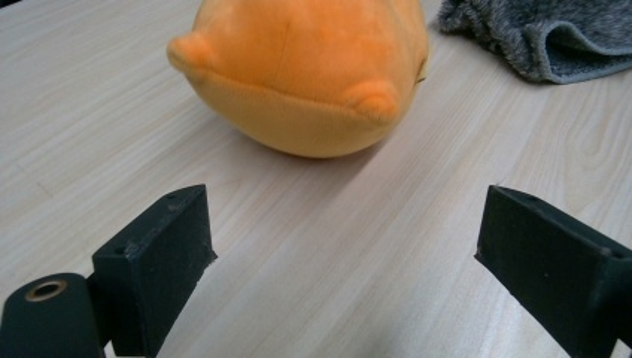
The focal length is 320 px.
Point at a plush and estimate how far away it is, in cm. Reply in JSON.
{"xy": [306, 67], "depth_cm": 13.2}
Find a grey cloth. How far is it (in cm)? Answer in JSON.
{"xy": [562, 39], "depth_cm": 23.7}
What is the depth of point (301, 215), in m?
0.183
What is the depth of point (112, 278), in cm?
6.2
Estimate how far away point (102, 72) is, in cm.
26.8
